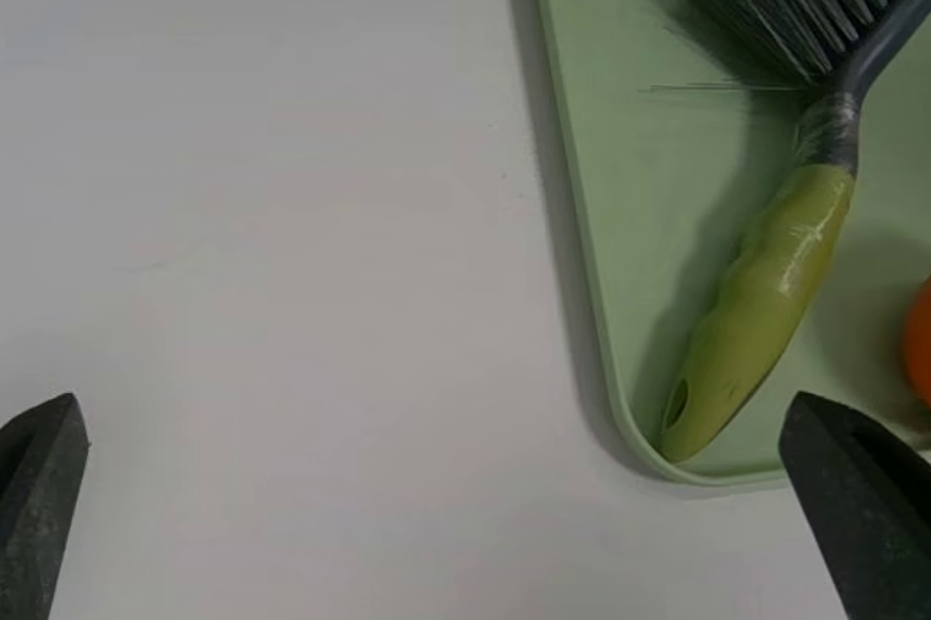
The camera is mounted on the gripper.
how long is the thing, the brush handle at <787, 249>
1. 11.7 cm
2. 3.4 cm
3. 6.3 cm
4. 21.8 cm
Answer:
1
